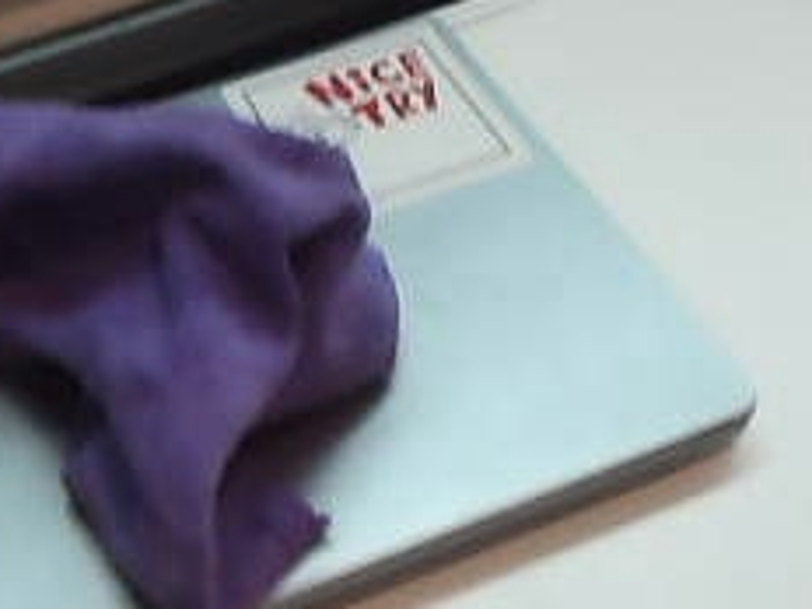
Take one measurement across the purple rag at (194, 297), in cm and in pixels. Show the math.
True size ≈ 9.7 cm
Edge pixels: (76, 375), (357, 191)
Size in the image = √((357 - 76)² + (375 - 191)²) = 336 px
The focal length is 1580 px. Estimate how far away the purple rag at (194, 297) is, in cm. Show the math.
Depth = focal length · true size / size in the image = 1580 · 9.7 / 336 = 45.6 cm
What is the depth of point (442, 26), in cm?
63.0
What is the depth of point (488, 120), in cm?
59.6
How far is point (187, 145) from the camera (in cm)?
44.6
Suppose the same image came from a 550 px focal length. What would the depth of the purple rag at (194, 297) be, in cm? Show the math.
Depth = focal length · true size / size in the image = 550 · 9.7 / 336 = 15.9 cm
